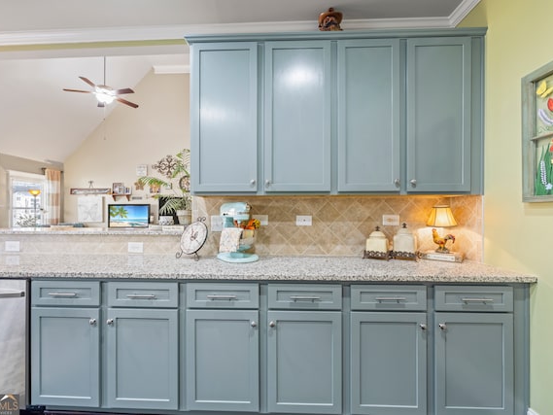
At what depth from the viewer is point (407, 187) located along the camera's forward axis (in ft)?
6.22

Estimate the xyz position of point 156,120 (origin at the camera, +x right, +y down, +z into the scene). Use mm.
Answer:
(-2846, -2076, 6451)

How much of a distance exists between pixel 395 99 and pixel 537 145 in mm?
810

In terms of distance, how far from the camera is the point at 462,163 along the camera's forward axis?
1887 millimetres

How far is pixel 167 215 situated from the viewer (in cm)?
602

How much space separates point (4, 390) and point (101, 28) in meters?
2.65

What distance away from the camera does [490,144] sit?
72.6 inches

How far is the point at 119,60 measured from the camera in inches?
204

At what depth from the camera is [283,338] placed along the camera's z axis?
162 cm

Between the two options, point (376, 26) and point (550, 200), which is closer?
point (550, 200)

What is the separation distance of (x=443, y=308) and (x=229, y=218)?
146 centimetres

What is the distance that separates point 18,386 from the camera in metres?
1.61

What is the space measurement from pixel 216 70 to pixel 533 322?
247 centimetres

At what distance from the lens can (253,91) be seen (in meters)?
1.90

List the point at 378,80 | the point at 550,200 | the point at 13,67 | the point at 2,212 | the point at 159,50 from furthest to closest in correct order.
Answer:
the point at 2,212 > the point at 13,67 > the point at 159,50 > the point at 378,80 > the point at 550,200

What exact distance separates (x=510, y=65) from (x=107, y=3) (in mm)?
2713

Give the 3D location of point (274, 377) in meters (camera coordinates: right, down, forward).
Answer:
(-0.01, 0.99, 1.61)

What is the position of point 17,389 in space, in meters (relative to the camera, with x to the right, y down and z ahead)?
(-1.57, 1.10, 1.61)

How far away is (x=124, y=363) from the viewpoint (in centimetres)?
162

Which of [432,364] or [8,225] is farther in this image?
[8,225]

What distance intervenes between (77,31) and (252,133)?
70.1 inches

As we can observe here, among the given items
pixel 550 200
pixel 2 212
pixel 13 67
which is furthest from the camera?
pixel 2 212

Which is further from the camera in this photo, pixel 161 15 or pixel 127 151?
pixel 127 151
